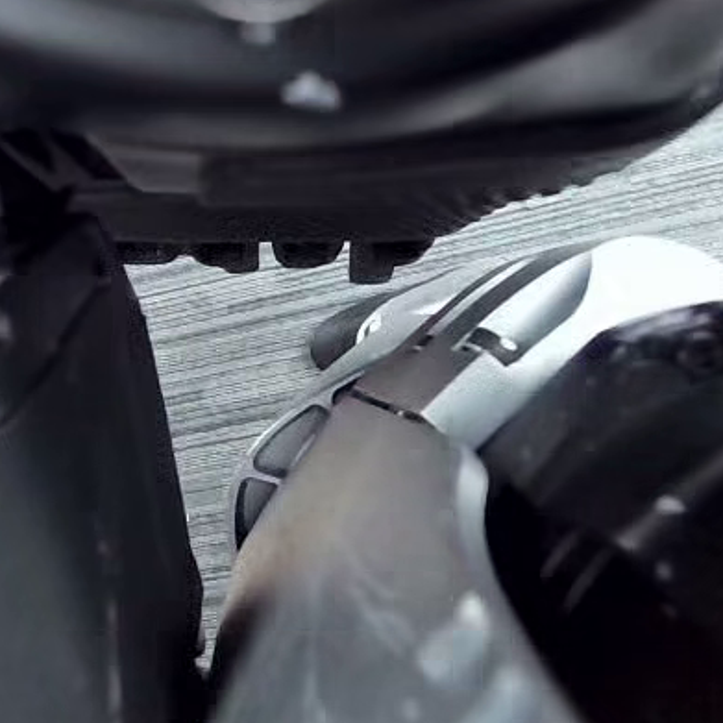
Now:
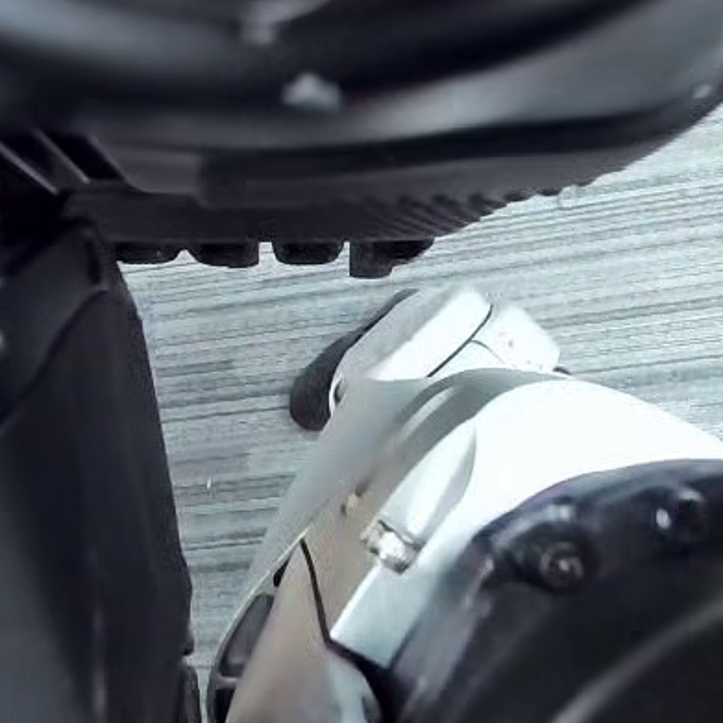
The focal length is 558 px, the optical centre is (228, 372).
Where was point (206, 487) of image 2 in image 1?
hidden
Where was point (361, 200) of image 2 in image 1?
on the gripper
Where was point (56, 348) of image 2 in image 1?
on the gripper
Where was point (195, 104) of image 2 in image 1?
on the gripper
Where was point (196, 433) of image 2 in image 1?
hidden
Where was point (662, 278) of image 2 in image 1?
hidden
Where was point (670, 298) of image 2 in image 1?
hidden
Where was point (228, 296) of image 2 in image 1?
[191, 327]
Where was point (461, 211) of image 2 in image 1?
on the gripper
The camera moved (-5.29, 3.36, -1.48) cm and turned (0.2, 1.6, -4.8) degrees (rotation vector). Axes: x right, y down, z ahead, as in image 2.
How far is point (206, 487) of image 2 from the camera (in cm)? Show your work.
Match in image 1: hidden, so can't triangulate
Depth by eye ~ 60.7 cm
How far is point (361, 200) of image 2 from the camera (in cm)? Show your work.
Match in image 1: it moves with the camera, so can't triangulate
Depth by eye ~ 6.5 cm
